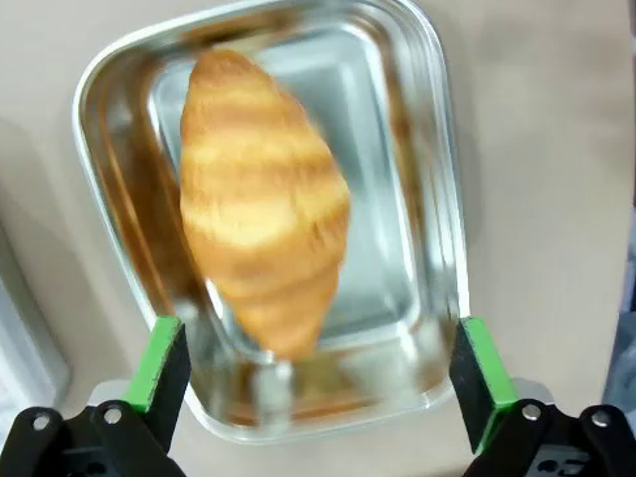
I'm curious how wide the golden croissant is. Approx. 0.067 m
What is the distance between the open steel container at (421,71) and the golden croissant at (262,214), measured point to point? Approx. 0.076 m
